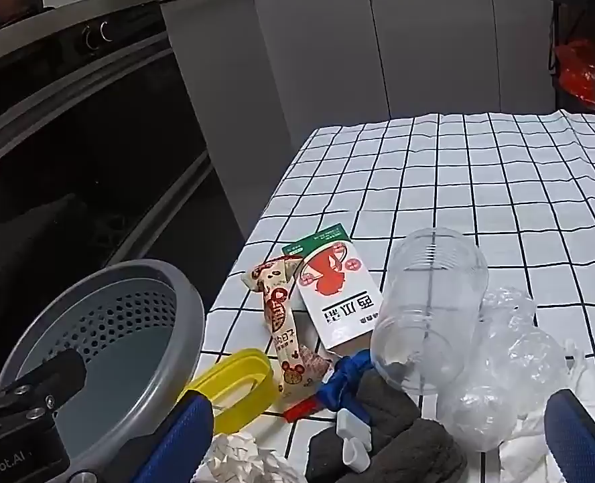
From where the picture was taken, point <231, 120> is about 1028 millimeters away.
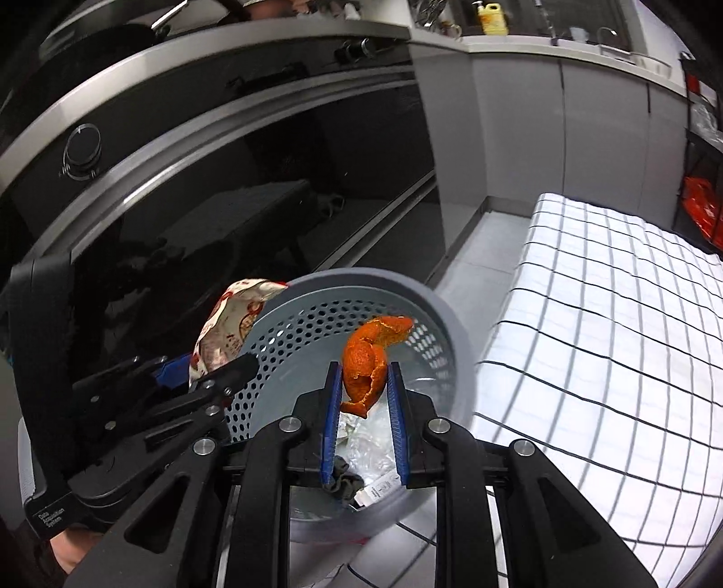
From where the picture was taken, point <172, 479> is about 49 millimeters away.
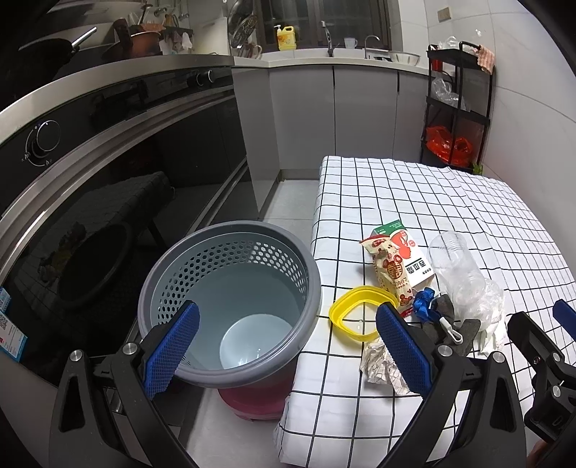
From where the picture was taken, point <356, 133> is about 1111 millimeters away.
